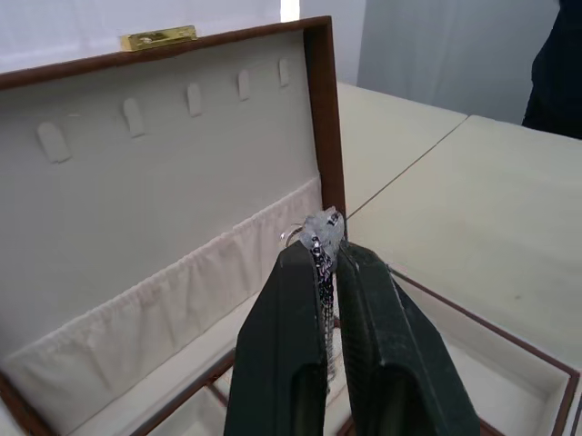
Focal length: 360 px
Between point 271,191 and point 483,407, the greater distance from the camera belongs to point 271,191.
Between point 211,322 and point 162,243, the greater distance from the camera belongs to point 211,322.
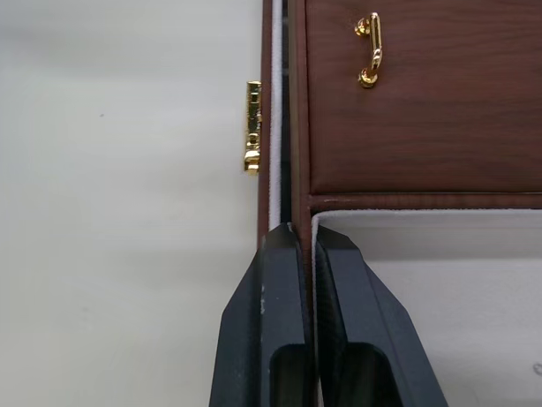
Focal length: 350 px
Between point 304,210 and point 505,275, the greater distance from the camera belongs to point 505,275.
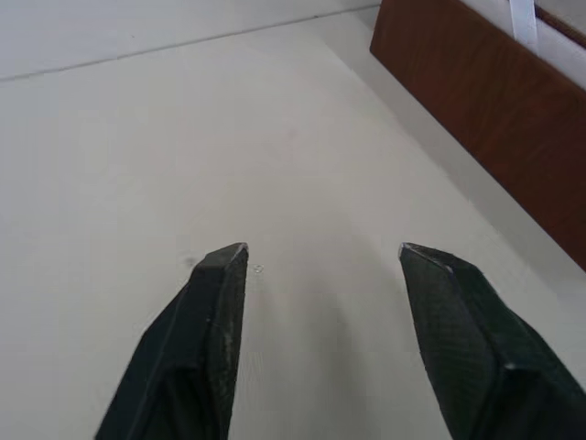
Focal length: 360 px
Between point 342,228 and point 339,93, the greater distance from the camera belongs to point 339,93.
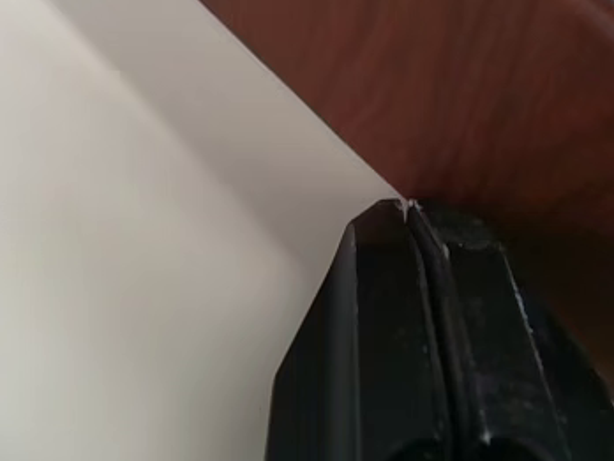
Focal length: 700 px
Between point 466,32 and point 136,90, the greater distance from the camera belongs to point 136,90.
